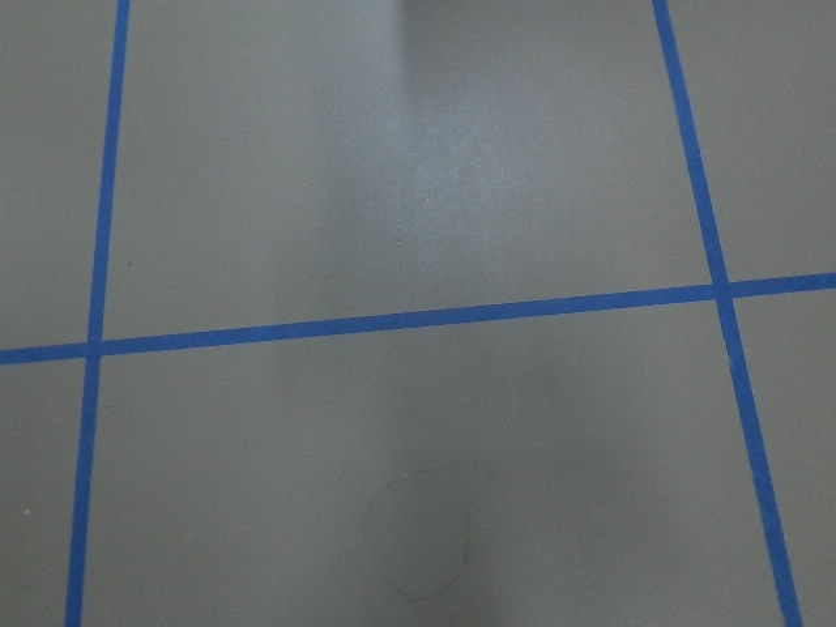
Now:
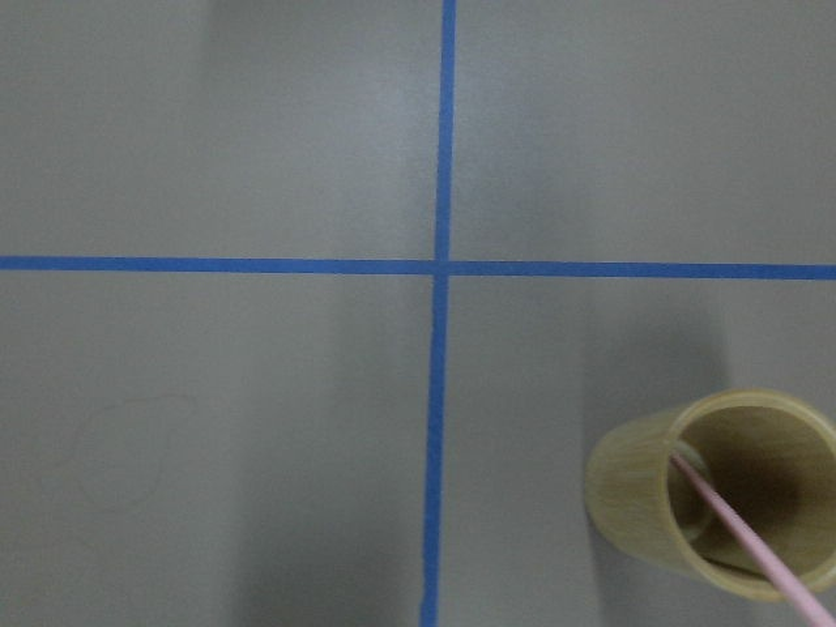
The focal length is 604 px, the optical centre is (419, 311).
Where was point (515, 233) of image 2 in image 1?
[793, 244]
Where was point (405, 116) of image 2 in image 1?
[642, 132]
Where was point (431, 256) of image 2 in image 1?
[708, 280]
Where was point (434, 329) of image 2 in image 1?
[731, 359]
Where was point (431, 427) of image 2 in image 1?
[754, 466]
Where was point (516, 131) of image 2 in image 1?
[766, 134]
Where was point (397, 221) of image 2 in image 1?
[661, 245]
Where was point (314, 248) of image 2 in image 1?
[577, 285]
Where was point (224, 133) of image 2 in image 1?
[449, 172]
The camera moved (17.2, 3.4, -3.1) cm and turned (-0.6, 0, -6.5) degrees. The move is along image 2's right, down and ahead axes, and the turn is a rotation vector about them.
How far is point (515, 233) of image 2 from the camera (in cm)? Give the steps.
Same point in image 1: (793, 244)
Lens distortion: small
Corrected for the turn = (793, 244) rotated by (0.6, 0, 6.5) degrees = (799, 280)
Parallax in x = 799 - 515 = 284 px
Pixels from centre = 799 - 419 = 380 px
Depth = (focal length * move right - pixels from centre * move ahead) / parallax = (604 * 17.2 - 380 * (-3.1)) / 284 = (10388.8 - (-1178)) / 284 = 11566.8 / 284 = 40.7 cm
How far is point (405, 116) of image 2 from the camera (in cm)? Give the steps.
Same point in image 1: (642, 132)
Lens distortion: small
Corrected for the turn = (642, 132) rotated by (0.6, 0, 6.5) degrees = (662, 152)
Parallax in x = 662 - 405 = 257 px
Pixels from centre = 662 - 419 = 243 px
Depth = (focal length * move right - pixels from centre * move ahead) / parallax = (604 * 17.2 - 243 * (-3.1)) / 257 = (10388.8 - (-753.3)) / 257 = 11142.1 / 257 = 43.4 cm
